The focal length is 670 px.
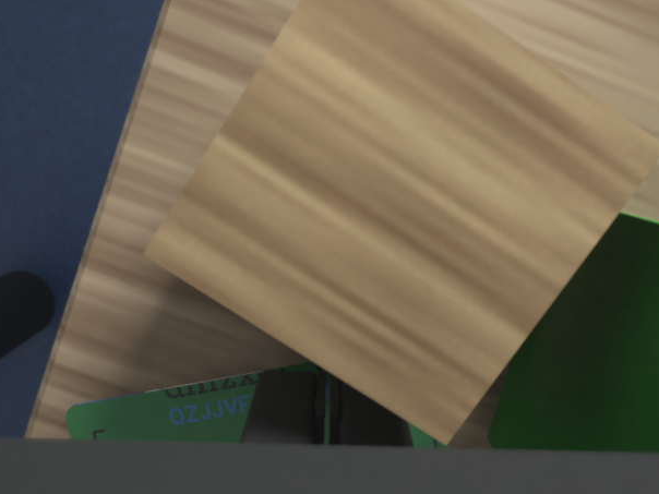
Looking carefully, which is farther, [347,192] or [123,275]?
[123,275]

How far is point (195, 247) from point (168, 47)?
6.4 centimetres

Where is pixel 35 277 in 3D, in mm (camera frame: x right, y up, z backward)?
(-391, -41, -889)

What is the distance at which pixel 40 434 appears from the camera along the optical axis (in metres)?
0.156

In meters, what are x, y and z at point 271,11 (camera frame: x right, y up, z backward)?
(-0.012, 0.049, -0.140)

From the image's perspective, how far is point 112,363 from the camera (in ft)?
0.503

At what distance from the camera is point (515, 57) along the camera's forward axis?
0.297 ft

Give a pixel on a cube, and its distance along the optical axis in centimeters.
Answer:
(402,196), 9.4 centimeters

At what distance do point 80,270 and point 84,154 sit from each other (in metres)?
0.775

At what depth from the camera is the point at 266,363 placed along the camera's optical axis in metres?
0.153

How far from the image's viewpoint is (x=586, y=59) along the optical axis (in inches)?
5.58

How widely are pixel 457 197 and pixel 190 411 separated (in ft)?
0.296

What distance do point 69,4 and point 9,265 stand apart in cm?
34.8

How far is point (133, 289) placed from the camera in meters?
0.150

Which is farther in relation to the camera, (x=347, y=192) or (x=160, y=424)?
(x=160, y=424)

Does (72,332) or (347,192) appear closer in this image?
(347,192)

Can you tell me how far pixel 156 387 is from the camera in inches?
6.07

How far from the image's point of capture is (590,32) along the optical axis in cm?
14.1
